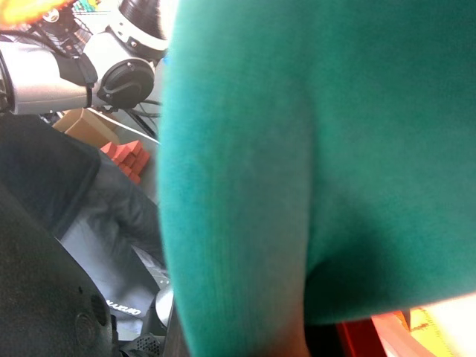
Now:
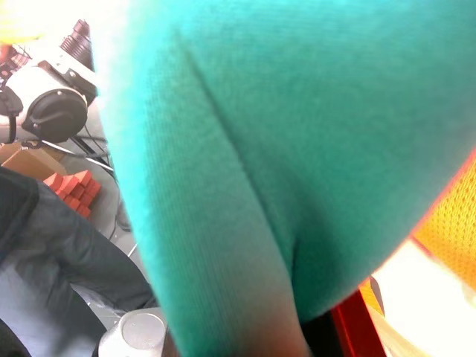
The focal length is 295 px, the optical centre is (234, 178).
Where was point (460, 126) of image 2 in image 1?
out of view
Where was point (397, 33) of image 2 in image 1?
out of view
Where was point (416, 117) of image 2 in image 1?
out of view
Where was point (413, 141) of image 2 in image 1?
out of view
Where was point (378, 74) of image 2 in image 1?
out of view
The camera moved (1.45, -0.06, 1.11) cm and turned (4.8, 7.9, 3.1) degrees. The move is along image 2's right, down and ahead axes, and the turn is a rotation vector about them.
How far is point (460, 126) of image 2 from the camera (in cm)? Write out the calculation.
In image 1: out of view, so can't triangulate
Depth by eye ~ 5.7 cm
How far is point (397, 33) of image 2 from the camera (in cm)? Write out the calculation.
In image 1: out of view, so can't triangulate
Depth by eye ~ 5.2 cm
